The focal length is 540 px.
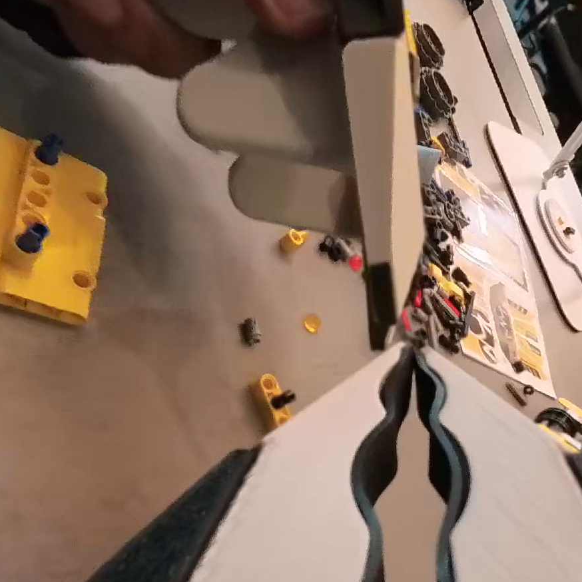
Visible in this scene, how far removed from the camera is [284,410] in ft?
0.69

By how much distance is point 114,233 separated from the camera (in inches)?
8.43

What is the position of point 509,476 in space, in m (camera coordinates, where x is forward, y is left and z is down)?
(0.080, -0.036, 0.031)

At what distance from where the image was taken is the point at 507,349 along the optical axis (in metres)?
0.37

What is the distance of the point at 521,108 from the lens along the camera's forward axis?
2.174 feet

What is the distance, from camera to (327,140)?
0.15 metres

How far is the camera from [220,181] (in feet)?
0.85

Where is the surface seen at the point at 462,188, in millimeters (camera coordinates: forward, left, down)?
(438, -141, -81)

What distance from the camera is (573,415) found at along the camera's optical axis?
1.087 feet

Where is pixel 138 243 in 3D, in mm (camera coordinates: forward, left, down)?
(218, 50, -13)

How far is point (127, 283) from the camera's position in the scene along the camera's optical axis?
207 mm

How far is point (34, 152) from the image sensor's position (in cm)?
19.3
